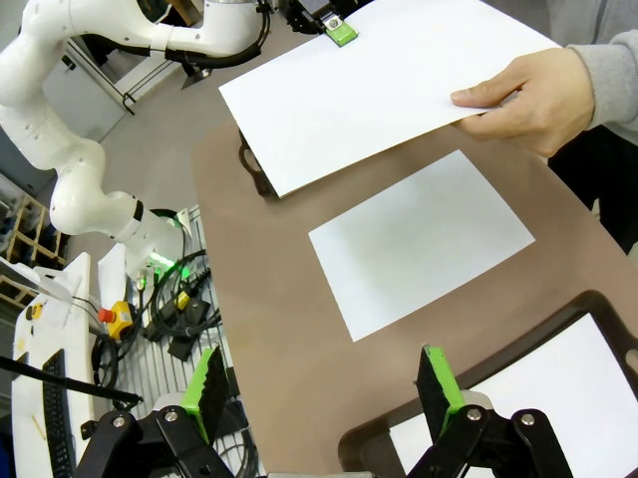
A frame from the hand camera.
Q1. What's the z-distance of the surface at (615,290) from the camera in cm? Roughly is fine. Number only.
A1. 36

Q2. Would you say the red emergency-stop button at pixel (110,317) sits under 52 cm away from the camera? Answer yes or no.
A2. No

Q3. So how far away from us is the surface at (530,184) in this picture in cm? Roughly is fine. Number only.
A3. 48

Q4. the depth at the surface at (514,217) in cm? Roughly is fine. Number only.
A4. 47

